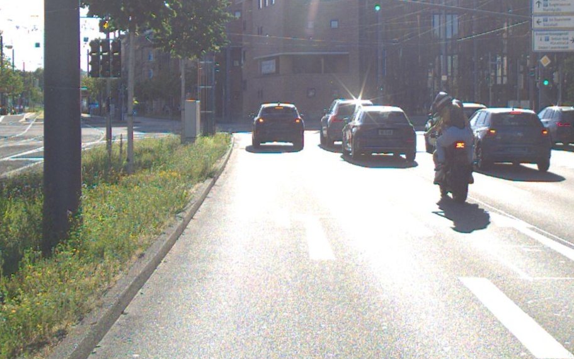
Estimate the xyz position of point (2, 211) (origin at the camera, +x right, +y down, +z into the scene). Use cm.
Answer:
(-333, 35, 1205)

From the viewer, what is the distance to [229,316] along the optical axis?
741cm

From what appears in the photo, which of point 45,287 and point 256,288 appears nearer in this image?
point 45,287

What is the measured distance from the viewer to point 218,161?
23894mm

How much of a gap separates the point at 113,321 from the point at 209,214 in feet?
22.9

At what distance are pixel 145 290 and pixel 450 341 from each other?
2742mm

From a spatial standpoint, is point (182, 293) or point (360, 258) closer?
point (182, 293)

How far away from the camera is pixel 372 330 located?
6.88 meters

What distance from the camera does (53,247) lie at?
32.2 ft

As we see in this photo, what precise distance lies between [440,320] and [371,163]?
18.7m

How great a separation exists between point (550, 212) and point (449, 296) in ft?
22.9

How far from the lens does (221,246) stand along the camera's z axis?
35.8ft

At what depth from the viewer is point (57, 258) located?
8856mm

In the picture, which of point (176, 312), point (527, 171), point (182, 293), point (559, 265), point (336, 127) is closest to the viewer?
point (176, 312)

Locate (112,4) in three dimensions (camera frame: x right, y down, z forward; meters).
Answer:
(-2.91, -2.78, 16.84)

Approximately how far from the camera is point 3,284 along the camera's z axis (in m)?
7.61

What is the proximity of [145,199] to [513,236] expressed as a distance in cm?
461

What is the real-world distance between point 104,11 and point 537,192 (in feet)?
26.9

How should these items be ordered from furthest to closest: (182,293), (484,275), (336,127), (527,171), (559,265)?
(336,127)
(527,171)
(559,265)
(484,275)
(182,293)

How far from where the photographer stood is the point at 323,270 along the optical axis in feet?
31.2

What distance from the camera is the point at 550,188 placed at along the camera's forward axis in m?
18.8

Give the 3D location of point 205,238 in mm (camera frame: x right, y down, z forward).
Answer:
(-901, 625, 11414)
